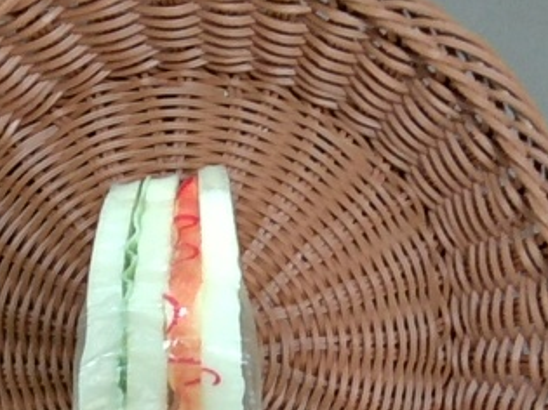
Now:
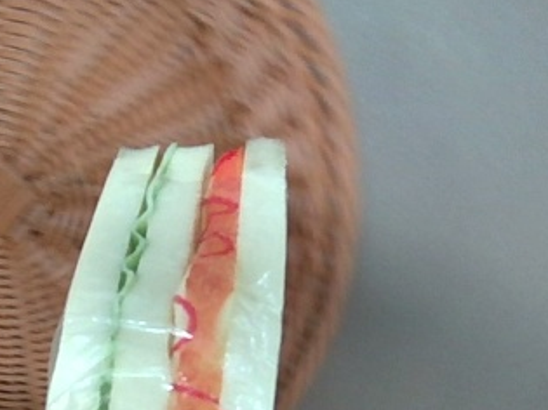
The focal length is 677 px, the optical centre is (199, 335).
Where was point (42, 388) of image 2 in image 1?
out of view
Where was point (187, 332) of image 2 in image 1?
moved
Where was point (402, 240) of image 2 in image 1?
out of view
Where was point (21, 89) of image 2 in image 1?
hidden
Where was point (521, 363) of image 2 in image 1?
out of view
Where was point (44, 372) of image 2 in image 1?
out of view
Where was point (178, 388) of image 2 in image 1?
moved
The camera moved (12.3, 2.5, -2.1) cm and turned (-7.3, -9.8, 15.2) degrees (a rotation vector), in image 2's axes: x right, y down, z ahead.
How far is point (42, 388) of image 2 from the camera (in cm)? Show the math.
Match in image 1: out of view, so can't triangulate
Depth ≈ 32.2 cm
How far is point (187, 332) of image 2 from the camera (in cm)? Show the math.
Match in image 1: it moved, so can't triangulate
Depth ≈ 14.0 cm
